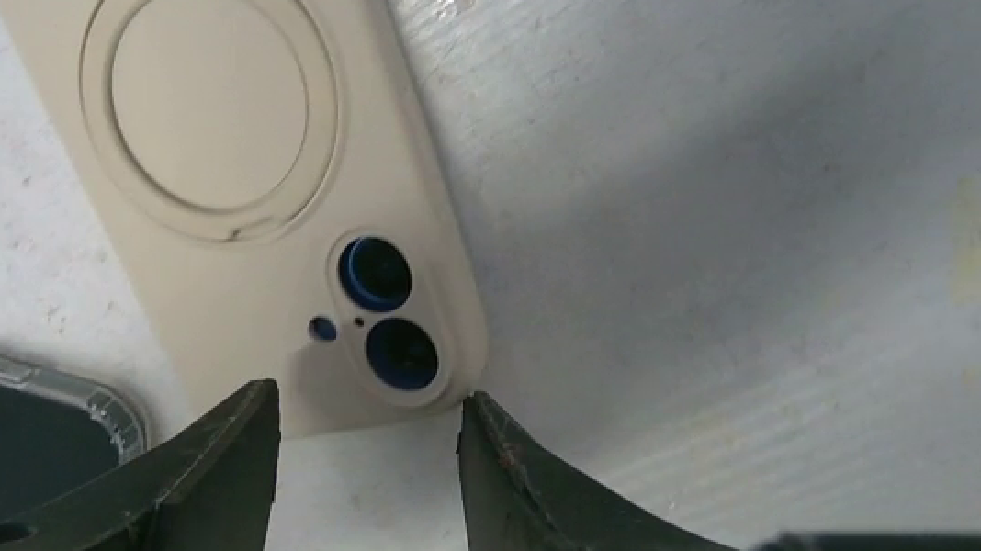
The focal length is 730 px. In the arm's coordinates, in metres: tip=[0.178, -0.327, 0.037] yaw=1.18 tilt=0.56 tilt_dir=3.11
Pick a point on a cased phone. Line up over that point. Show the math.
Cased phone: at (197, 15)
Spot straight below the gripper: (388, 365)
Offset right in the picture ≈ -0.040 m
Offset up in the picture ≈ 0.074 m
Picture right, in the arm's axes = (cos(yaw), sin(yaw)) = (cos(1.18), sin(1.18)) = (0.381, 0.925)
Picture up, in the arm's axes = (-sin(yaw), cos(yaw)) = (-0.925, 0.381)
Move = offset right × picture right + offset up × picture up = -0.040 × (0.381, 0.925) + 0.074 × (-0.925, 0.381) = (-0.084, -0.009) m
New position = tip + move = (0.178, -0.327) + (-0.084, -0.009) = (0.094, -0.336) m
Distance to move = √((-0.084)² + (-0.009)²) = 0.084 m
Lined up already (within 0.02 m)? 0.084 ≥ 0.02, so no
